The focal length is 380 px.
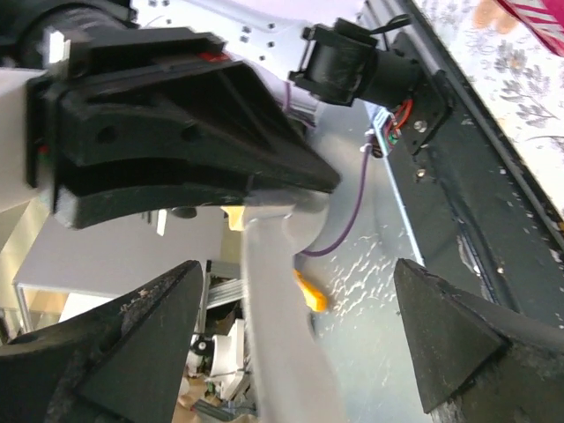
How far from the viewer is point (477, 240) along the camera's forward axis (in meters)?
0.33

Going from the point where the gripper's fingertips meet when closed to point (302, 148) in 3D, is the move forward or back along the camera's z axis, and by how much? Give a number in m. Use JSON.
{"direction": "forward", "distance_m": 0.048}

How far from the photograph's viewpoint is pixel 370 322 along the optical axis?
18.09 inches

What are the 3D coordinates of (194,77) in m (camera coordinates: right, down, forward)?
(-0.037, -0.057, 0.165)

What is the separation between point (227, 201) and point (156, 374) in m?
0.10

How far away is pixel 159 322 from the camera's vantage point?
104 mm

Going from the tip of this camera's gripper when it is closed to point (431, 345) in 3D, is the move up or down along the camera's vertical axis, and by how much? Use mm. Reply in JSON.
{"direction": "down", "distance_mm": 18}

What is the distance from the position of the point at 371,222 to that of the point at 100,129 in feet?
1.39

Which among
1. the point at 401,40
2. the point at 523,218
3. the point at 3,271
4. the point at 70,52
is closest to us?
the point at 70,52

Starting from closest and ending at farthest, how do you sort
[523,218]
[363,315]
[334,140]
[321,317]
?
[523,218] → [363,315] → [321,317] → [334,140]

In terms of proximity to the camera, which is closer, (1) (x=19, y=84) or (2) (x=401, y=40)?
(1) (x=19, y=84)

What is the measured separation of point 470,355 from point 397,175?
0.41 metres

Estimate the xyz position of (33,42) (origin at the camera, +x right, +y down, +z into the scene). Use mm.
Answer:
(-106, -72, 167)

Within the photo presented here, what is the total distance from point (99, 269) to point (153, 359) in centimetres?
221.6

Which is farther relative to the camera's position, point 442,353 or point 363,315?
point 363,315

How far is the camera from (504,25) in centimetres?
34.6

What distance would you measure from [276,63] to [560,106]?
0.908 feet

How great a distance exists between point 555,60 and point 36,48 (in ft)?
1.13

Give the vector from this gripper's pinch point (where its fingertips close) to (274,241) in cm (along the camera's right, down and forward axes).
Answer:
(-1.0, -0.8, 1.2)

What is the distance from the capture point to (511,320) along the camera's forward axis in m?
0.08

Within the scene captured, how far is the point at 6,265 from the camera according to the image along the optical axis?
3497mm

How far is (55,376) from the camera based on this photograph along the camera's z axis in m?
0.06

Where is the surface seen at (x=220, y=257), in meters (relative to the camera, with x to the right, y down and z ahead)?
(-0.375, 0.286, 2.376)

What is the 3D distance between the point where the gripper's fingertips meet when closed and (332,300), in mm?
444

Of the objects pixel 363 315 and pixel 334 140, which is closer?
pixel 363 315

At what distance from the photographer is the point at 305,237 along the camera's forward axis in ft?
0.59

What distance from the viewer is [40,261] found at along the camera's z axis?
6.680 feet
